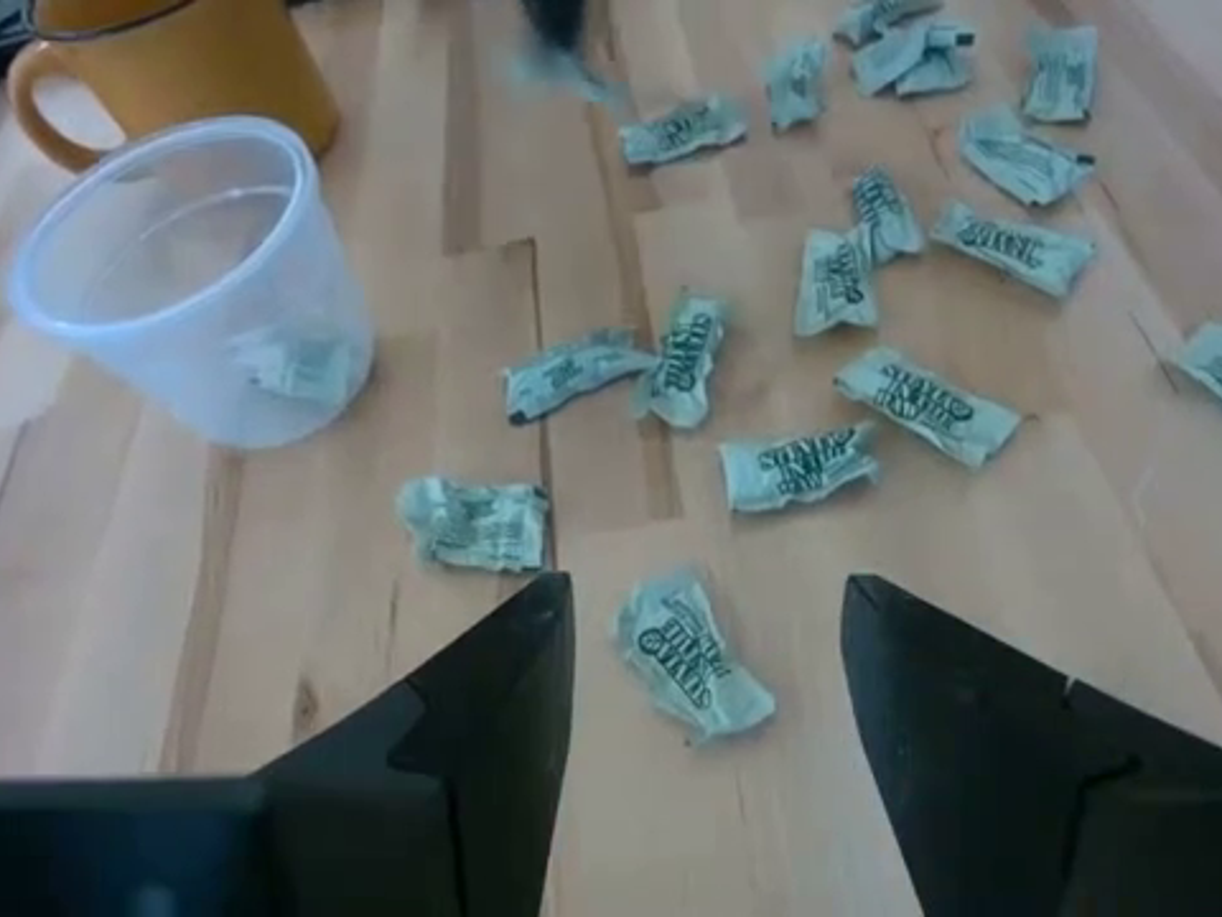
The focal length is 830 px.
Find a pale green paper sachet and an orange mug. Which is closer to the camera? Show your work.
Pale green paper sachet: pixel (698, 683), depth: about 23.5 cm
Orange mug: pixel (179, 62), depth: about 35.5 cm
Comparison: 23.5 < 35.5
Closer to the camera: pale green paper sachet
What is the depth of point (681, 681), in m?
0.24
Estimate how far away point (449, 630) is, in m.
0.26
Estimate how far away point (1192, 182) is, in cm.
31.3
